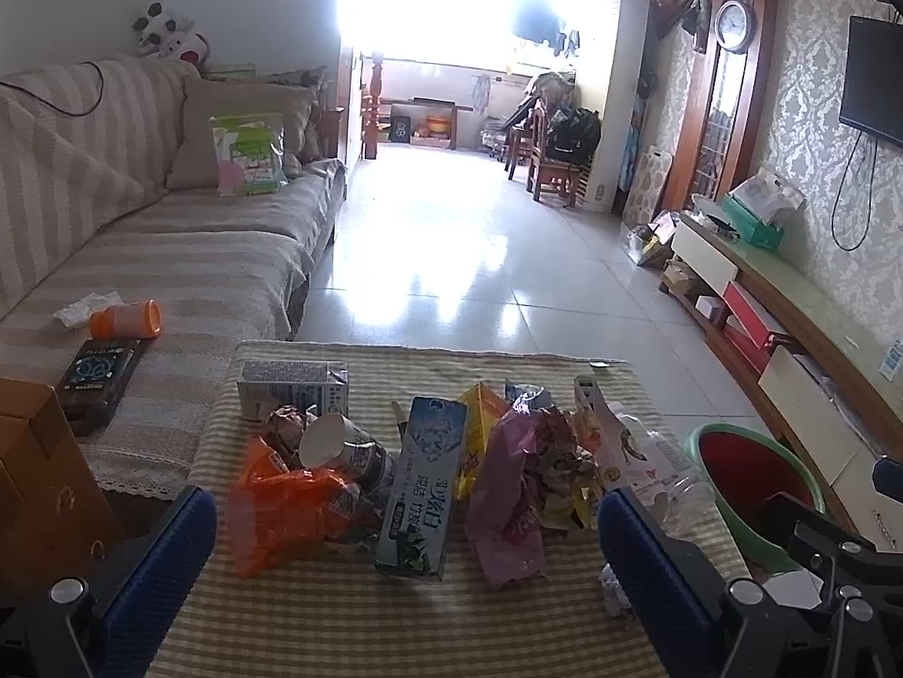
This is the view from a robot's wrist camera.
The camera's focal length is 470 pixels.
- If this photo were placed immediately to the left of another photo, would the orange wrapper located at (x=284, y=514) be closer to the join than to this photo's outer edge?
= no
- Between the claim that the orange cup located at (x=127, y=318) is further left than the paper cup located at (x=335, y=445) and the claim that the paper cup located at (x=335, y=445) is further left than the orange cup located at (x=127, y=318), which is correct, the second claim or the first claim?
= the first claim
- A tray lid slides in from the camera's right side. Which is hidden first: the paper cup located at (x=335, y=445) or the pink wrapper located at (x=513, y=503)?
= the pink wrapper
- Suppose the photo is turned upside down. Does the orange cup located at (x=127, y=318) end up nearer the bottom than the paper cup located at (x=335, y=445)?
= yes
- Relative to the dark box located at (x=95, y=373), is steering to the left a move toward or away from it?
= toward
